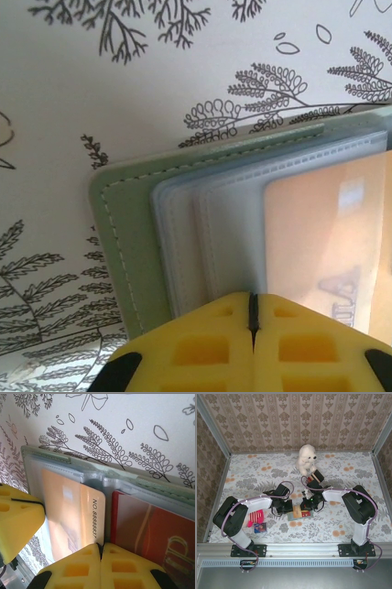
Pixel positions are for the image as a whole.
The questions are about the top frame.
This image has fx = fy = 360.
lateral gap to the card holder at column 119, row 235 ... Left: 30 millimeters.
